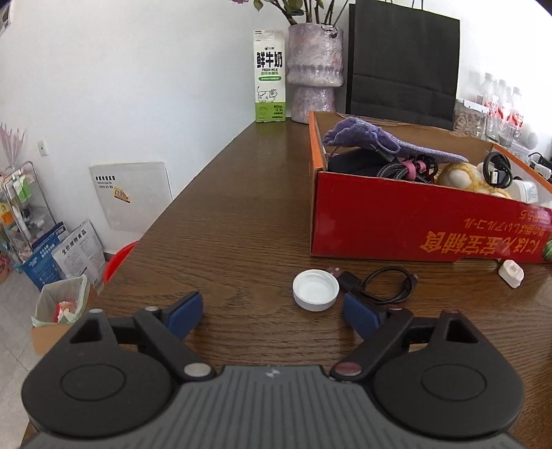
What is the distance between the camera and the spot at (x=224, y=242)? No need to be exact.
Answer:
0.22 meters.
is the spot at (x=321, y=240) closer than 0.37 meters to the camera
Answer:
Yep.
What distance is the spot at (x=248, y=174) from the camera at? No need to be exact.
Answer:
0.33 meters.
What distance is there between the spot at (x=321, y=240) and the spot at (x=224, y=242)? No need to be exact.
Answer:
0.08 meters.
Could you estimate how far the spot at (x=373, y=252) is from the camera? No need to be exact.
Answer:
0.18 meters.
What's the distance to the spot at (x=97, y=210) from the camera position? No need to be exact.
Answer:
1.01 meters.
The spot at (x=121, y=36): how much farther than the spot at (x=313, y=348)? No need to be exact.
Answer:
0.40 meters.
Please determine how far apart the spot at (x=313, y=348) and the spot at (x=121, y=36) are. No need to be exact.
Answer:
0.95 meters.
